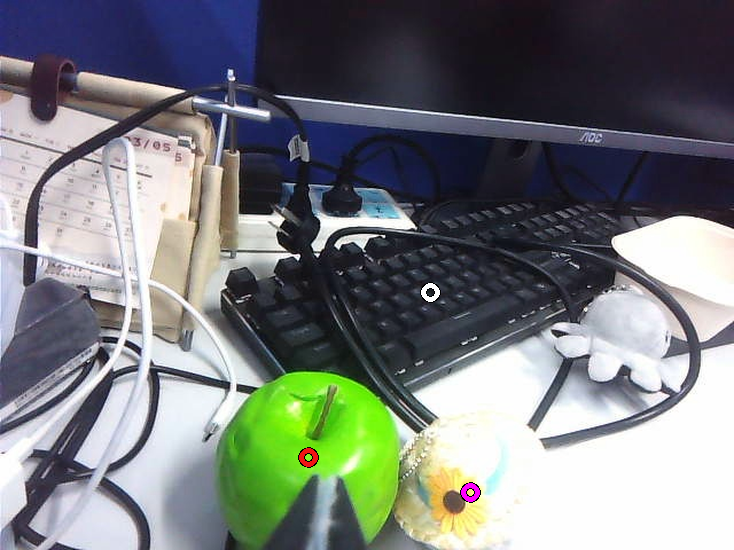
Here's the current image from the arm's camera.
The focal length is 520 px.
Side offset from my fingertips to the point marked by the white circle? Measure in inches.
About 1.9 inches to the right.
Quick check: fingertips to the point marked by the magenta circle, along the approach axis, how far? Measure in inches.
About 3.3 inches along the axis.
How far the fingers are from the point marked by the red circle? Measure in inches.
About 4.6 inches.
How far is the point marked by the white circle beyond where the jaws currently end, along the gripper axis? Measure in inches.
Approx. 10.8 inches.
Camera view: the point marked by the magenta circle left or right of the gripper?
Right for the point marked by the magenta circle.
